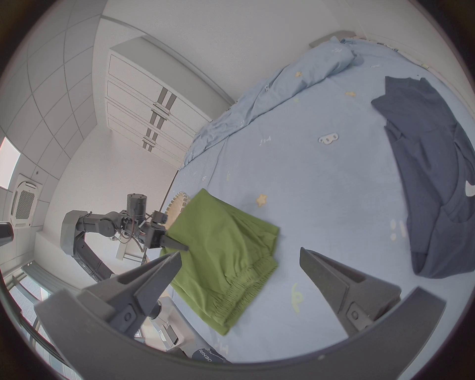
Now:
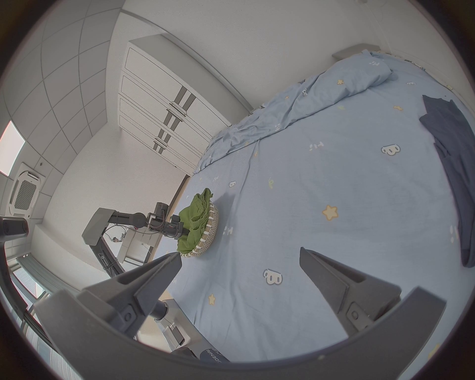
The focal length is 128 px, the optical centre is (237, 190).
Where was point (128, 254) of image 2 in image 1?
[127, 251]
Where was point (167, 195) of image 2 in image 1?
[160, 191]
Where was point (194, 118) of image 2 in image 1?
[178, 116]
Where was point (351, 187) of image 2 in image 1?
[282, 177]
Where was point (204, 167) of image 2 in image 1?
[187, 163]
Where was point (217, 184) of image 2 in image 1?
[194, 178]
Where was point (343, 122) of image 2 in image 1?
[293, 115]
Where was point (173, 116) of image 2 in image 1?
[157, 115]
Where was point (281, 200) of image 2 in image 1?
[232, 190]
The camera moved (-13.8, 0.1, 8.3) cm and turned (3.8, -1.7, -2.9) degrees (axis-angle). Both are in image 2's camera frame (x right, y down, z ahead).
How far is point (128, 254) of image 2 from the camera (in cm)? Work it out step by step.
In image 1: (127, 251)
Lens distortion: too large to triangulate
Depth by eye ~ 231.7 cm
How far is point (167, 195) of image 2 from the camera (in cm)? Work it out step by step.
In image 1: (160, 191)
Lens distortion: too large to triangulate
Depth by eye ~ 316.2 cm
